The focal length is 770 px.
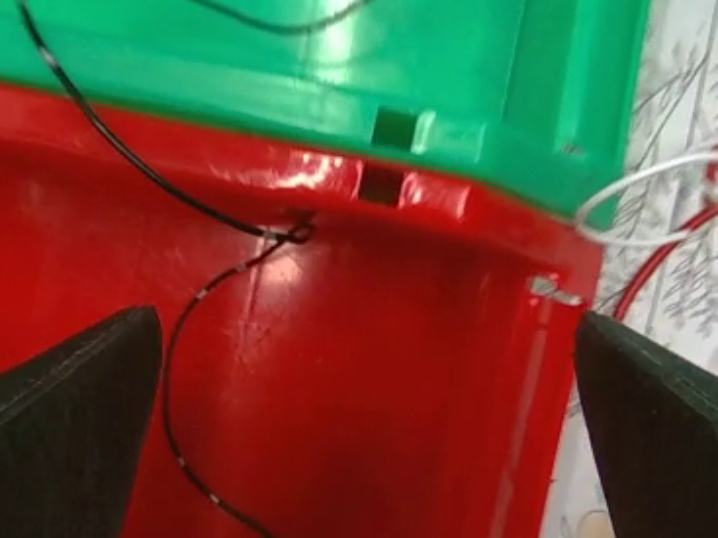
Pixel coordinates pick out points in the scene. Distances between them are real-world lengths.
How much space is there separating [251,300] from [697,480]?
0.435 feet

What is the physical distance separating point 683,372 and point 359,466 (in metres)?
0.115

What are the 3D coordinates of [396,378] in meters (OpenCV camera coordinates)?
(0.010, 0.029, 0.207)

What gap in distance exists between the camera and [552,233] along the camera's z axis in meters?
0.155

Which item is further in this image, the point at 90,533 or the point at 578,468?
the point at 578,468

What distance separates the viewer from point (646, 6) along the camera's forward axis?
17.6cm

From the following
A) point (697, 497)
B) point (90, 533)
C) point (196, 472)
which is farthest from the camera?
point (196, 472)

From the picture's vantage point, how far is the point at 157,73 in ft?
0.427

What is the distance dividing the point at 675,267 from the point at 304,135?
0.422 ft

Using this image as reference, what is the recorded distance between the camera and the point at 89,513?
11.6 centimetres

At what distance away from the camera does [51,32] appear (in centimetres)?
12.9

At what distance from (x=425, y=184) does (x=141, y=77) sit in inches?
2.04

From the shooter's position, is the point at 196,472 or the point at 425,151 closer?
the point at 425,151

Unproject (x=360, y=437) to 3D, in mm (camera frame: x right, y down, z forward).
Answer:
(1, 45, 207)

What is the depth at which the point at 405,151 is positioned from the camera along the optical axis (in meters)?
0.130

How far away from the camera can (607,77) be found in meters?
0.169

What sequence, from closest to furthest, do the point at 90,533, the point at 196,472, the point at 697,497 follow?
the point at 697,497 → the point at 90,533 → the point at 196,472

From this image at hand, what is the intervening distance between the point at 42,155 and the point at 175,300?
7.4 cm

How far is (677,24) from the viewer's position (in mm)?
210

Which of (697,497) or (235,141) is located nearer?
(697,497)

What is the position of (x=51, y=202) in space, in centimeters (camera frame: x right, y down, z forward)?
(-8.1, -1.8, 20.4)

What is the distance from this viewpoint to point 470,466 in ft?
0.561

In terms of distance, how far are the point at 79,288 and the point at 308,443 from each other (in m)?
0.073
